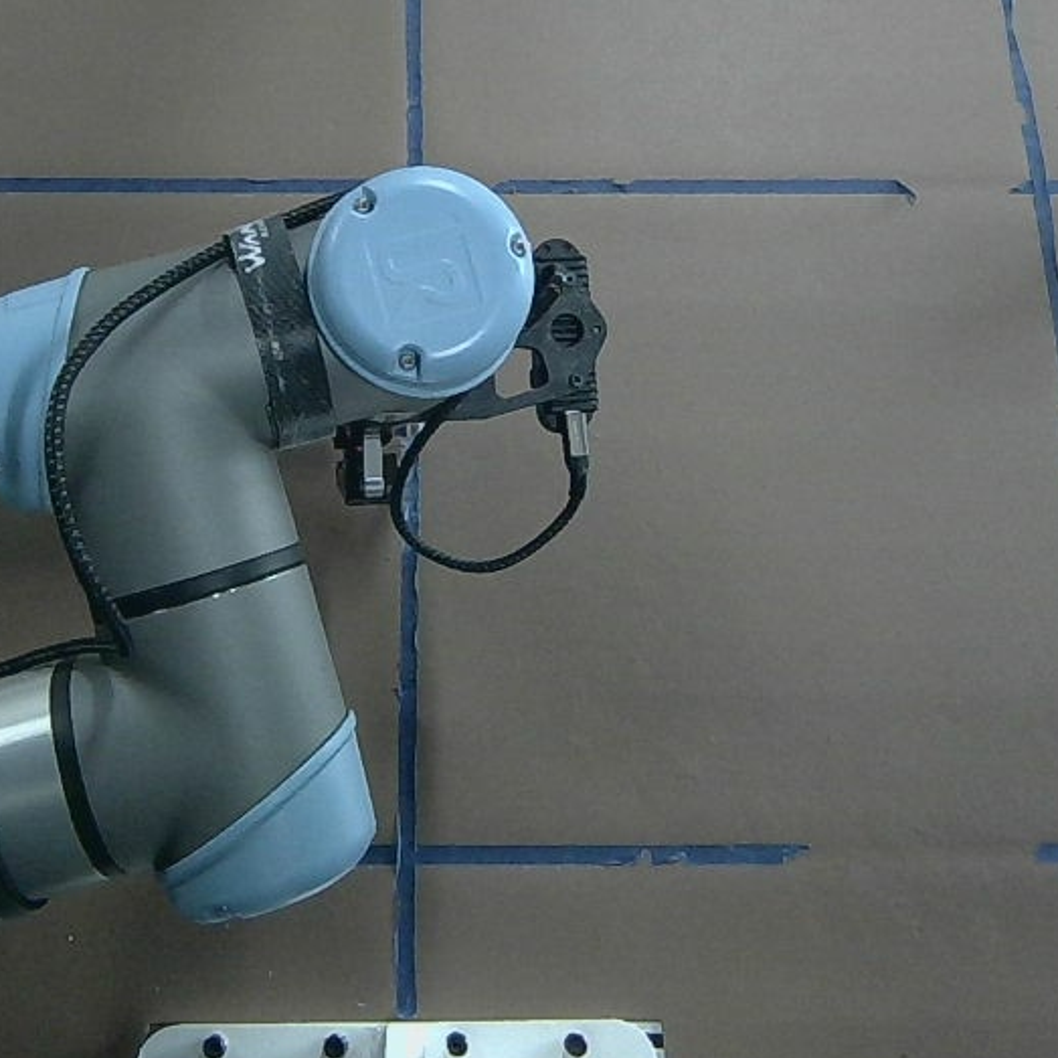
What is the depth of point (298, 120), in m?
0.914
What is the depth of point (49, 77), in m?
0.925
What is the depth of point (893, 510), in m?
0.825
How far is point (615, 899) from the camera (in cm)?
74.8
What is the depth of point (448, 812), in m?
0.764
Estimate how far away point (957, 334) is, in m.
0.864
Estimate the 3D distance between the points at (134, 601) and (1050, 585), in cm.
57.4
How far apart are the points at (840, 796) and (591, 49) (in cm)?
48.6
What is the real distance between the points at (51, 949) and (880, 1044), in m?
0.432
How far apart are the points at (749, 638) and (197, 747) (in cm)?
42.8
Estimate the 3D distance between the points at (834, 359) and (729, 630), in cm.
18.1
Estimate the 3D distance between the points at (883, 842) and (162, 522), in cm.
49.9
